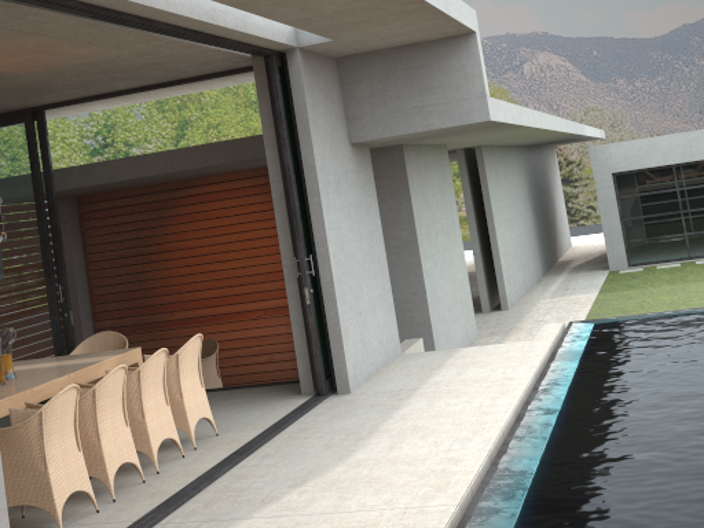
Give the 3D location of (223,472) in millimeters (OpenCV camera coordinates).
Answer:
(-916, 1453, 8811)

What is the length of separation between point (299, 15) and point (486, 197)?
1321 cm

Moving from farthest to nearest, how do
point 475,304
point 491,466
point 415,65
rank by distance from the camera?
point 475,304 → point 415,65 → point 491,466

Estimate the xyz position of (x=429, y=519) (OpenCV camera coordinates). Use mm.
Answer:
(413, 1376, 6970)

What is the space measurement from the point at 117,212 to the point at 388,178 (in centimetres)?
398

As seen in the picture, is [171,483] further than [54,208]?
No

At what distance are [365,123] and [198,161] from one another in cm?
192

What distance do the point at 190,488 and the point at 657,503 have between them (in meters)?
3.16

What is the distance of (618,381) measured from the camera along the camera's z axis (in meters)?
10.3

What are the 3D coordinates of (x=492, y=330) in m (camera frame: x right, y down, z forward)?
(2.19, 1.01, 19.63)

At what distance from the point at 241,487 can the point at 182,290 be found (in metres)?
8.60

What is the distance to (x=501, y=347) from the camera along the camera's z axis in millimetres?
13210

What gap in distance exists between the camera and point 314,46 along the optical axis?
11.5 m

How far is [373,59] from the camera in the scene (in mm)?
12671

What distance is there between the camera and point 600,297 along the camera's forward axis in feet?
73.8

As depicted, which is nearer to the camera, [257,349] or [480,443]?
[480,443]

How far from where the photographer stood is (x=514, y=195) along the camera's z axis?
84.8 feet

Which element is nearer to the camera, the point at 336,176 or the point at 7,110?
the point at 336,176

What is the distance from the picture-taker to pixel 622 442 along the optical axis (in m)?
8.21

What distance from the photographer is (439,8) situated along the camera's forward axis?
1032 cm

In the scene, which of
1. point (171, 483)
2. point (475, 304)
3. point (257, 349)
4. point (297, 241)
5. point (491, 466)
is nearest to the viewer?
point (491, 466)

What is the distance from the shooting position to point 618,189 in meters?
27.7

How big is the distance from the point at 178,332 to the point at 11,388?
25.9ft
